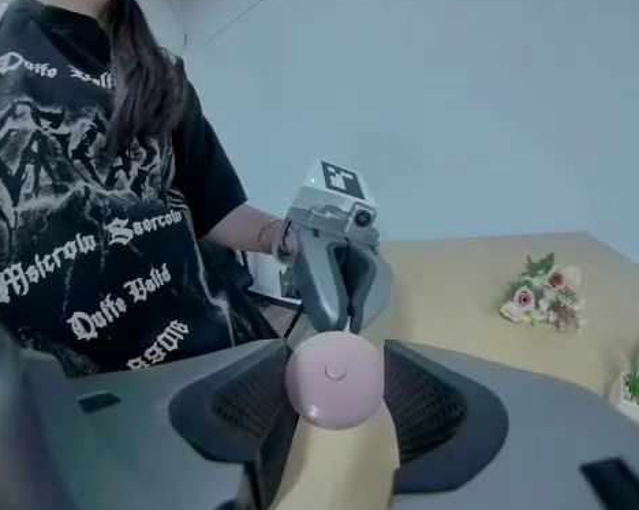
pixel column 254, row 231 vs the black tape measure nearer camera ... Black tape measure not visible
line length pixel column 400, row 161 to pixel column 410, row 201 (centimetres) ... 18.1
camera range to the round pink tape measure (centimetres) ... 9.7
